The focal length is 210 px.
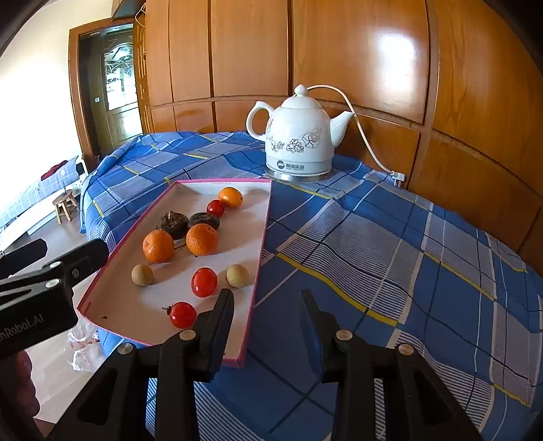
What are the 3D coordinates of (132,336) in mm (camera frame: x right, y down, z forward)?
(-138, 112, 154)

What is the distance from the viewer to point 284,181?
0.423m

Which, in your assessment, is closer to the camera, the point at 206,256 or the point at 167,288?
the point at 167,288

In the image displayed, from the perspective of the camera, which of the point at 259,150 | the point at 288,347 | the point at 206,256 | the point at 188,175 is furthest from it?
the point at 259,150

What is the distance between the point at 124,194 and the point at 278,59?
1.857 feet

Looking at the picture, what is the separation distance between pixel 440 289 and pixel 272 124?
412mm

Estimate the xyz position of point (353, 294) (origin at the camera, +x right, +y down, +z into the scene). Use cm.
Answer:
(9.1, 7.9, 21.1)

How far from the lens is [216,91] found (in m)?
0.725

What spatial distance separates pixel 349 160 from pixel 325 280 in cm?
40.3

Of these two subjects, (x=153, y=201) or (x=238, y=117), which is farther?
(x=238, y=117)

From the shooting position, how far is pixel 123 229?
0.271 m

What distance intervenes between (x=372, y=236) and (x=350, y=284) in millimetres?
101

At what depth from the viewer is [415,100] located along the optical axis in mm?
344

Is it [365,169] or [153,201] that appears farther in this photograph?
[365,169]

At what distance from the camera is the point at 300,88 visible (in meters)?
0.373

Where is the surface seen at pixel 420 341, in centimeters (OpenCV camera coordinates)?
(15.7, 12.1, 15.4)

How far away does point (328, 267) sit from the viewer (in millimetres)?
235

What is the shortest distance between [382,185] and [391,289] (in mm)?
294

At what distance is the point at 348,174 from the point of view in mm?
467

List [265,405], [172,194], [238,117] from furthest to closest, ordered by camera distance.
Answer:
[238,117] → [172,194] → [265,405]

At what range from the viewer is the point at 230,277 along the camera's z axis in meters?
0.206

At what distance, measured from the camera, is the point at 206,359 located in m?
0.060

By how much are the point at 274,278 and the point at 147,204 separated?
11.65 inches
